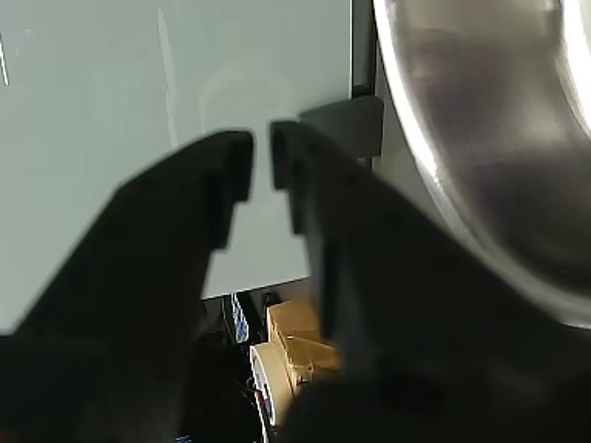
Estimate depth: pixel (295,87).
21.3 inches
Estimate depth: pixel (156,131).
20.6 inches
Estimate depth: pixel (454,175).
10.8 inches
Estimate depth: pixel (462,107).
11.5 inches
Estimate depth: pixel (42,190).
20.4 inches
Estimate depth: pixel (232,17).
19.4 inches
